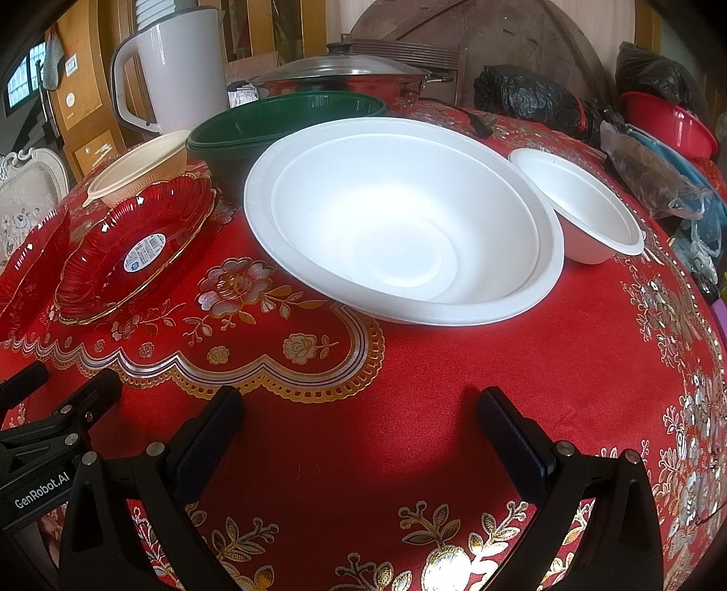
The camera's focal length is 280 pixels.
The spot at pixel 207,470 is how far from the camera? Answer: Depth: 71 mm.
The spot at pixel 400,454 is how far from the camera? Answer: Depth: 99 mm.
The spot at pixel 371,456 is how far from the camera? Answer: Depth: 98 mm.
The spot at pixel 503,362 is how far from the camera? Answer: Depth: 122 mm.
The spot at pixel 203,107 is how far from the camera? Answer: Depth: 295 mm.
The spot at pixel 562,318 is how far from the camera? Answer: Depth: 136 mm.
